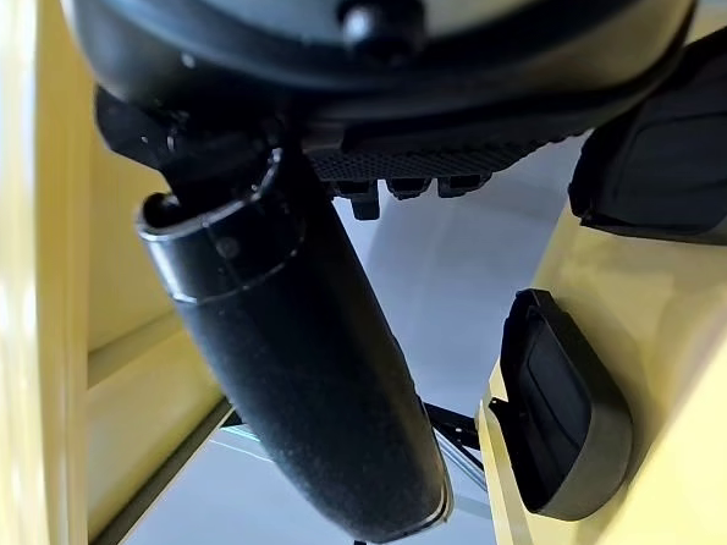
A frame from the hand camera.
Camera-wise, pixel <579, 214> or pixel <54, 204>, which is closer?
Pixel <54, 204> is the nearer one.
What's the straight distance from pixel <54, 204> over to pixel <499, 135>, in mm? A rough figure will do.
Approximately 175 millimeters.
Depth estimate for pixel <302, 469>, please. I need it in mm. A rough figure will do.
It's 60 millimeters away.
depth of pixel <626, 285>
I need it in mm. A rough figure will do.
Depth: 326 millimeters.
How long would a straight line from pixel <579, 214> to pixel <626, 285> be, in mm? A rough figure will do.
94 millimeters or so.
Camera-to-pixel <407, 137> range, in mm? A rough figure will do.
That's 60 millimeters.
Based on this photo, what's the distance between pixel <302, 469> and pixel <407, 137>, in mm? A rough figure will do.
About 57 millimeters.
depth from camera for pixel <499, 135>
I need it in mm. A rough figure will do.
The depth is 61 millimeters.
